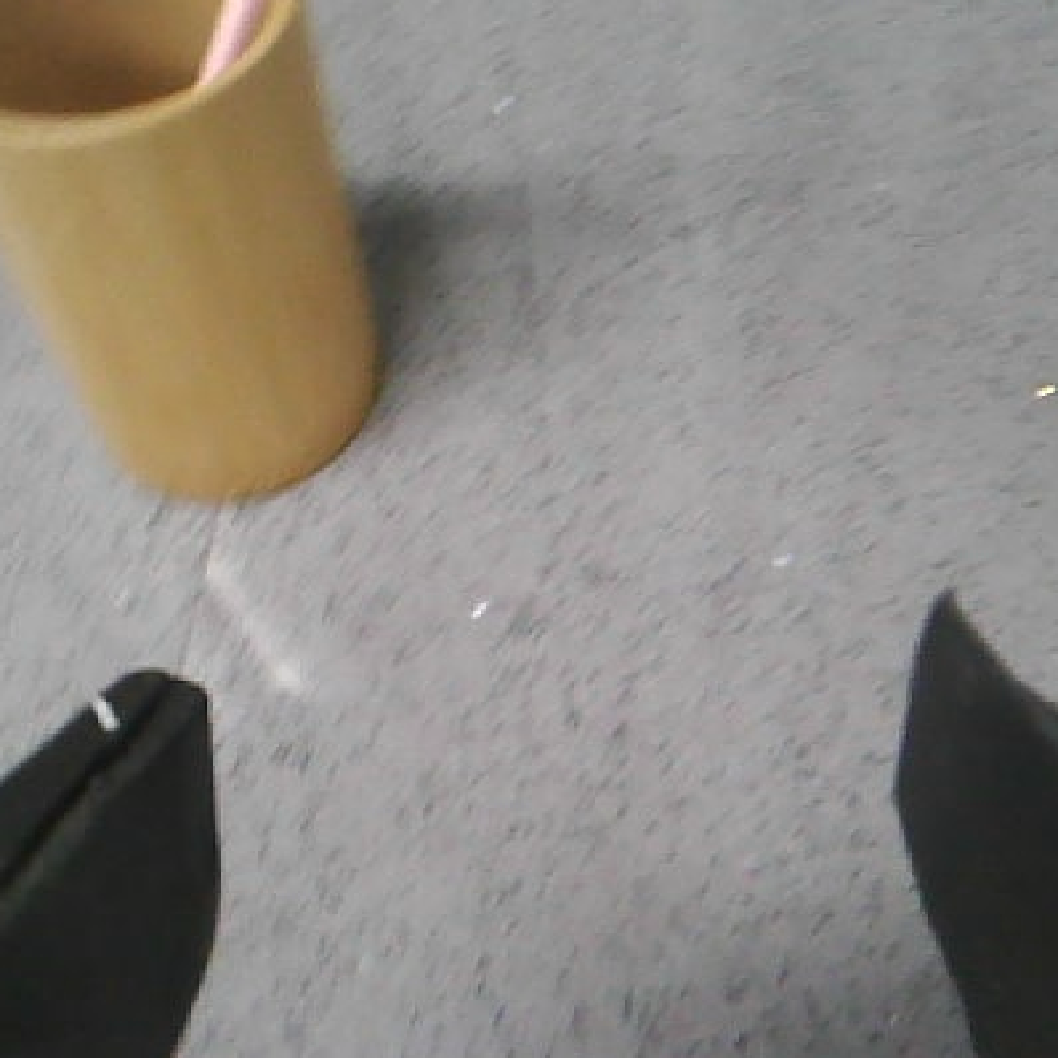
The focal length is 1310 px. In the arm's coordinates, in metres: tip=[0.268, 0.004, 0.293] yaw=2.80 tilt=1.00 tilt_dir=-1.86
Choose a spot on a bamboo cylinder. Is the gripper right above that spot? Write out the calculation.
Bamboo cylinder: pixel (171, 240)
Going straight down, the gripper lands: below the picture
Offset right in the picture ≈ -0.083 m
Offset up in the picture ≈ 0.143 m
Picture right, in the arm's axes = (cos(yaw), sin(yaw)) = (cos(2.80), sin(2.80)) = (-0.942, 0.335)
Picture up, in the arm's axes = (-sin(yaw), cos(yaw)) = (-0.335, -0.942)
Move = offset right × picture right + offset up × picture up = -0.083 × (-0.942, 0.335) + 0.143 × (-0.335, -0.942) = (0.030, -0.163) m
Target = tip + move = (0.268, 0.004) + (0.030, -0.163) = (0.298, -0.159) m
Distance to move = √(0.030² + (-0.163)²) = 0.166 m
Lined up (within 0.02 m)? 0.166 ≥ 0.02, so no
